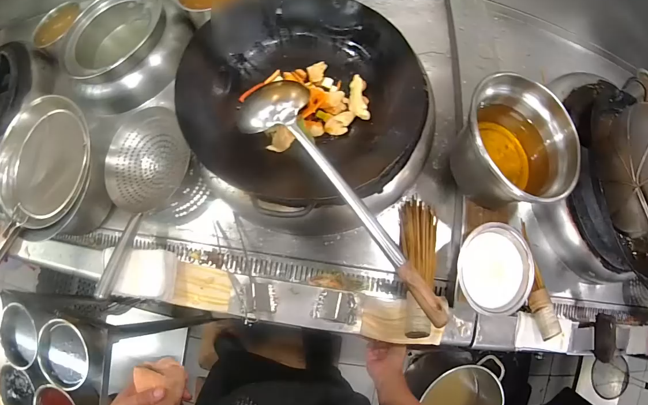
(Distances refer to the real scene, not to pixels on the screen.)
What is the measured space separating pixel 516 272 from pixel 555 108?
0.330 m

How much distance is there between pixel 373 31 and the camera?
66.3 cm

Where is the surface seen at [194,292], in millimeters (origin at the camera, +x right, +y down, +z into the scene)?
(-260, 179, 667)

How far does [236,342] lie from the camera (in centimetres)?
137.6

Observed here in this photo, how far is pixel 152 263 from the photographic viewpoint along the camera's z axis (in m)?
0.626

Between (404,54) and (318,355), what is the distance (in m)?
1.141

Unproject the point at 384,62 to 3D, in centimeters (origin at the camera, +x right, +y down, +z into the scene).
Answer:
(12.3, -27.3, 65.0)

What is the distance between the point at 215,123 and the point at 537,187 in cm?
62.9

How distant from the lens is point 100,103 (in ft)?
2.691

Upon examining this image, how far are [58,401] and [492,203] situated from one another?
1.034 meters

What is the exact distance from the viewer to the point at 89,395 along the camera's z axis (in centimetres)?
60.9

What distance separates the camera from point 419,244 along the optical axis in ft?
2.229

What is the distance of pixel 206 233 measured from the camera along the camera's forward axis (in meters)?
0.754

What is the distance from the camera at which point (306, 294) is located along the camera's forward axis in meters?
0.665

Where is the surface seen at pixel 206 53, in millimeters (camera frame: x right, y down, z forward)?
(-207, -283, 595)

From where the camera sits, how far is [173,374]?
419mm
